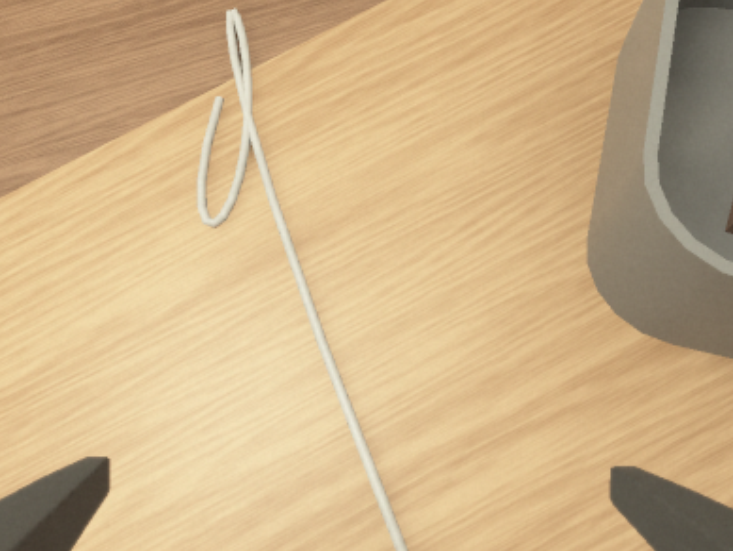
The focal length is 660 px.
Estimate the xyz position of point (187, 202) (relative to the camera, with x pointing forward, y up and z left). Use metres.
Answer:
(0.288, 0.032, 0.080)

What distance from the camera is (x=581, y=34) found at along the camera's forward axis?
0.993ft

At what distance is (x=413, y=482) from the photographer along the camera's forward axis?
0.806 ft

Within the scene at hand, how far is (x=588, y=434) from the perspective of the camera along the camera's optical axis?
248 millimetres

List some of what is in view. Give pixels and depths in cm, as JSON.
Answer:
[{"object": "bin", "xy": [722, 68], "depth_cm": 28.9}]

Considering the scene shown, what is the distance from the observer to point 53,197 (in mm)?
293

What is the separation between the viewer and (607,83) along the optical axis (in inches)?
11.56

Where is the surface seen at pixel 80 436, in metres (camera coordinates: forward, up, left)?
(0.257, -0.064, 0.114)

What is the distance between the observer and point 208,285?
0.28 metres

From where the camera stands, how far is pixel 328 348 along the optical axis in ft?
0.85

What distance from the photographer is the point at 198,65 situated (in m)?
0.31
